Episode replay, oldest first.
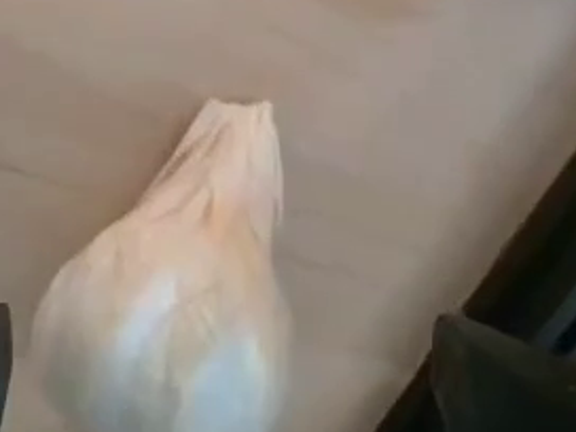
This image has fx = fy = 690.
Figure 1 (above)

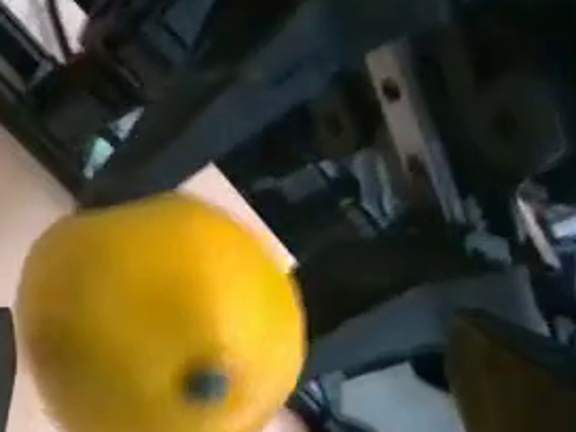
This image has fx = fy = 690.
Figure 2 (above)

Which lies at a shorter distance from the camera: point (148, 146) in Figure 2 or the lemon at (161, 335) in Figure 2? the lemon at (161, 335) in Figure 2
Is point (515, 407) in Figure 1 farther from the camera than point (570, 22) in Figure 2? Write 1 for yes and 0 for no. 0
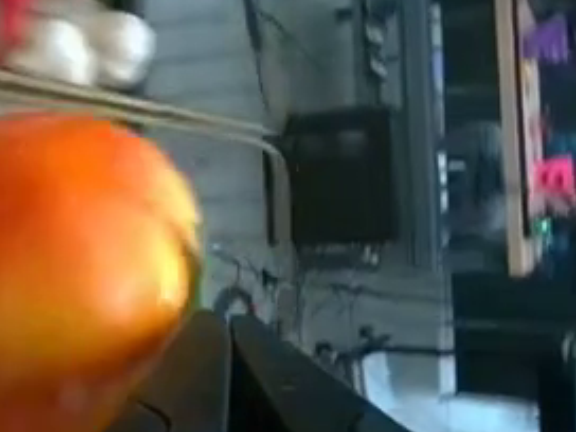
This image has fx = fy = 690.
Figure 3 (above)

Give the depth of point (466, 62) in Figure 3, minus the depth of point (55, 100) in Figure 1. 277.2 cm
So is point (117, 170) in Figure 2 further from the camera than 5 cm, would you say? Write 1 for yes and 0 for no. 1
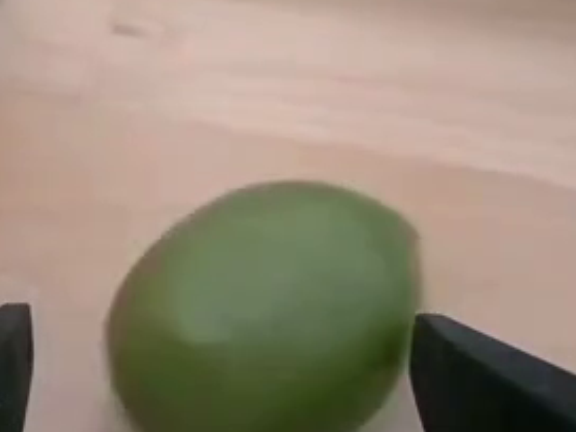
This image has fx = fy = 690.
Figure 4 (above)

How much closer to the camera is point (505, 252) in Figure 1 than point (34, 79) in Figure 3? 19.5 cm
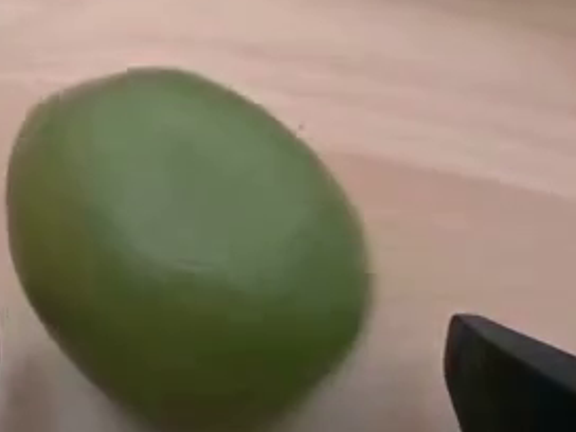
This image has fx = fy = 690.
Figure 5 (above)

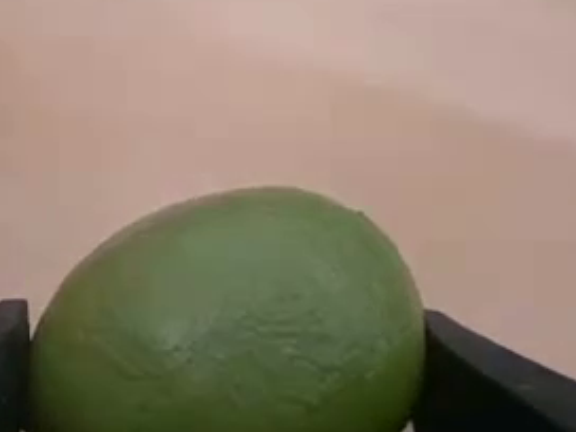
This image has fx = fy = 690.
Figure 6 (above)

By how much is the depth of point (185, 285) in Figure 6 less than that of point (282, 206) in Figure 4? 4.0 cm
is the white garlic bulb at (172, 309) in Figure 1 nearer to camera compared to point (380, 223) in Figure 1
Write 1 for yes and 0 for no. 1
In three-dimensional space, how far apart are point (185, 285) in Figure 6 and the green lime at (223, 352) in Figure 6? around 1.0 cm
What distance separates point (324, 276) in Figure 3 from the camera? around 301.9 cm
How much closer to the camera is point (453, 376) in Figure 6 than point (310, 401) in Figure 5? 2.6 cm
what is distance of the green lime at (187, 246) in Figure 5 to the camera around 9.3 cm
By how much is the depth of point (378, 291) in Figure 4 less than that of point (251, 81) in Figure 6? 2.1 cm
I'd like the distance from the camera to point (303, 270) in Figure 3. around 286.8 cm
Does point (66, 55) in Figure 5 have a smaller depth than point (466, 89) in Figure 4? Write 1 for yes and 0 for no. 1
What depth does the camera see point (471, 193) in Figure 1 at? around 16.1 cm
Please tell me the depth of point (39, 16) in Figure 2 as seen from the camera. around 51.4 cm
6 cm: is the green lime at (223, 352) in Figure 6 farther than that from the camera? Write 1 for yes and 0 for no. 1
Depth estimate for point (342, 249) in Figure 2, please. around 19.3 cm
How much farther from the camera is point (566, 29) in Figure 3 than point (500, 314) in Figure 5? 278.0 cm
